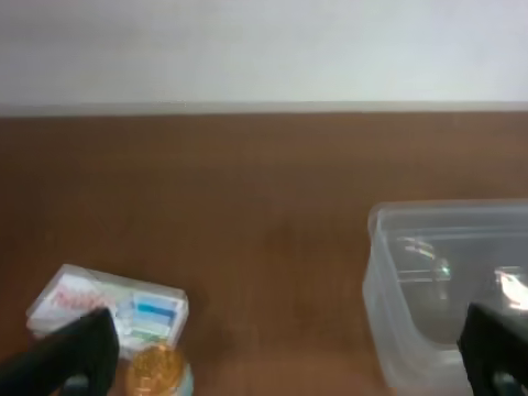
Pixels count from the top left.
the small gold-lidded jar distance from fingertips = 19 centimeters
